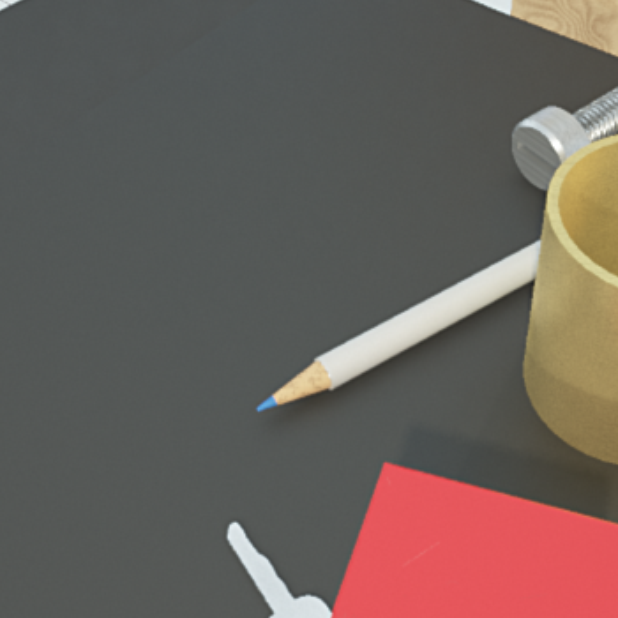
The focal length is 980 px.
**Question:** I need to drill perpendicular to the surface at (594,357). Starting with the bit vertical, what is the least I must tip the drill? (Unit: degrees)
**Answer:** 90

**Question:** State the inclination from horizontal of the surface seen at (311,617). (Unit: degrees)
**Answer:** 0

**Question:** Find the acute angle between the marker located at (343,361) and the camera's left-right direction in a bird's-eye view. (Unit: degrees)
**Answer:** 31

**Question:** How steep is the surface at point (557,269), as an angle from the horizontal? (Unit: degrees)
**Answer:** 90

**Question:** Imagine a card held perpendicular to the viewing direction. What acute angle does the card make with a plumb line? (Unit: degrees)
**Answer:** 50

